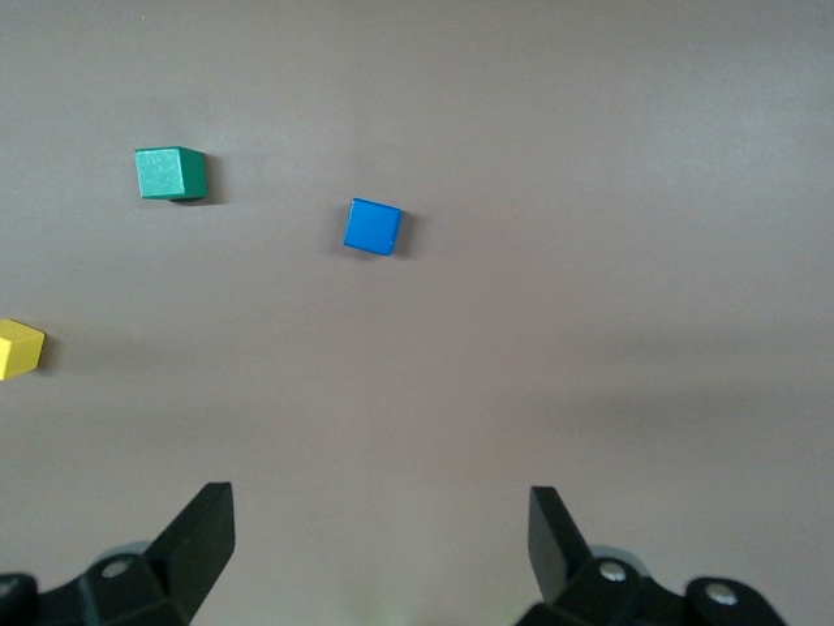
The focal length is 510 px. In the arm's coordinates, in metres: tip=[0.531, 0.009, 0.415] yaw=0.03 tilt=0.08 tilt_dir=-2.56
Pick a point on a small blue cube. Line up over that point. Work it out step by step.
Small blue cube: at (372, 228)
Going straight down, the gripper lands at: (431, 310)
Offset right in the image ≈ -0.057 m
Offset up in the image ≈ 0.091 m
Image right, in the arm's axes = (cos(yaw), sin(yaw)) = (cos(0.03), sin(0.03)) = (1.000, 0.030)
Image up, in the arm's axes = (-sin(yaw), cos(yaw)) = (-0.030, 1.000)
Move = offset right × image right + offset up × image up = -0.057 × (1.000, 0.030) + 0.091 × (-0.030, 1.000) = (-0.060, 0.089) m
Target = tip + move = (0.531, 0.009) + (-0.060, 0.089) = (0.471, 0.098) m
Distance to move = √((-0.060)² + 0.089²) = 0.107 m
Lined up before moving (within 0.02 m)? 0.107 ≥ 0.02, so no
